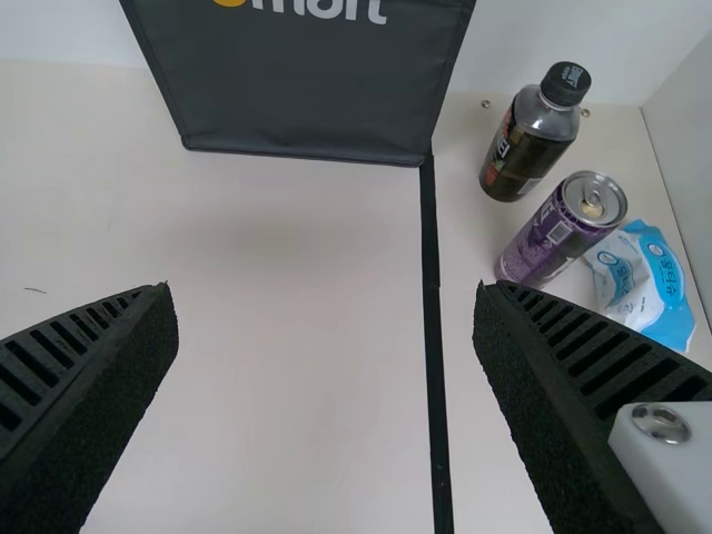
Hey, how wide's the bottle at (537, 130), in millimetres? 70 mm
